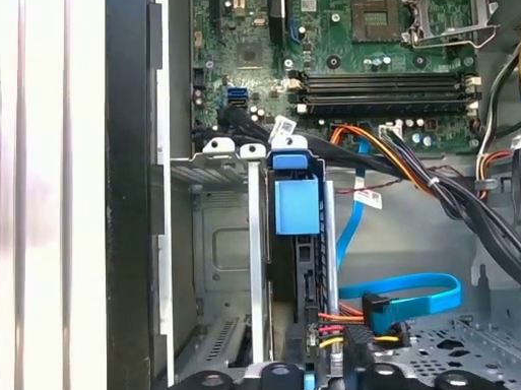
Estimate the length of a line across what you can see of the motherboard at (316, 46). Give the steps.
Physical size ≈ 24.2 cm
Opposite edges: (192, 46), (474, 46)
Size in the image = 474 − 192 = 282 px
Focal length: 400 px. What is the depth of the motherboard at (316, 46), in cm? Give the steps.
Distance = focal length × physical size / size in the image = 400 × 24.2 / 282 = 34.3 cm
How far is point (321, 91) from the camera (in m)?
0.332
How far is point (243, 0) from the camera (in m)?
0.330
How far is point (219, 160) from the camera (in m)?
0.216
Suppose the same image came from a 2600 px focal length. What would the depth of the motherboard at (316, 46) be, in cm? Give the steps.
Distance = focal length × physical size / size in the image = 2600 × 24.2 / 282 = 223.1 cm
